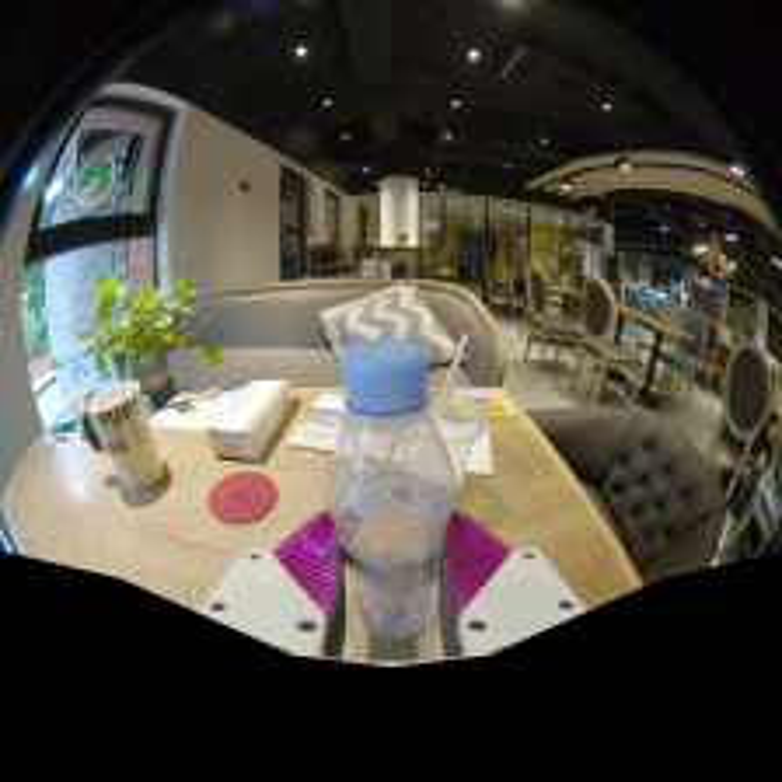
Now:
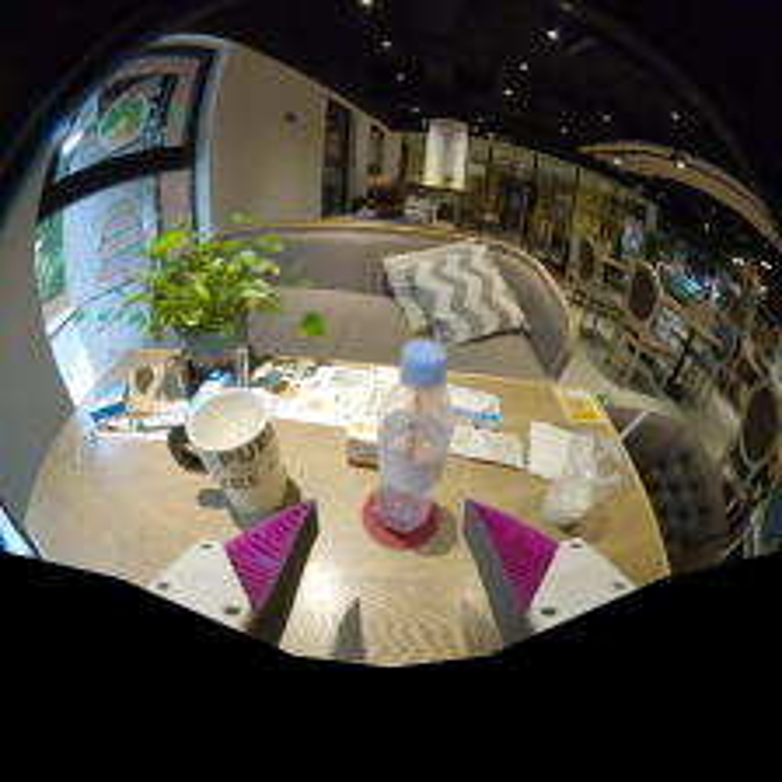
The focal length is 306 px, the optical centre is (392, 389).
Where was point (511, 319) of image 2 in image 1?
[443, 351]
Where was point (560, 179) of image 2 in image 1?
[512, 221]
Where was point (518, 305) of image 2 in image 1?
[450, 337]
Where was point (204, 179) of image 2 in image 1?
[164, 248]
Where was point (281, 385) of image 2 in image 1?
[187, 406]
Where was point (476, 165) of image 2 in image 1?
[430, 221]
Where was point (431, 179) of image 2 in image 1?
[386, 240]
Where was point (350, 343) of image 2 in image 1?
hidden
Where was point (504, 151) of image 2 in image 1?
[457, 203]
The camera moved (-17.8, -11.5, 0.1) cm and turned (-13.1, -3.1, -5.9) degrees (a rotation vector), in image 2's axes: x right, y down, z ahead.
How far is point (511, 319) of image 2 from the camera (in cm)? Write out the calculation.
Same point in image 1: (443, 351)
Lens distortion: too large to triangulate
Depth by eye ≈ 114.2 cm
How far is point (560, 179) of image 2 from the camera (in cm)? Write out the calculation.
Same point in image 1: (512, 221)
Lens distortion: too large to triangulate
Depth by eye ≈ 418.7 cm
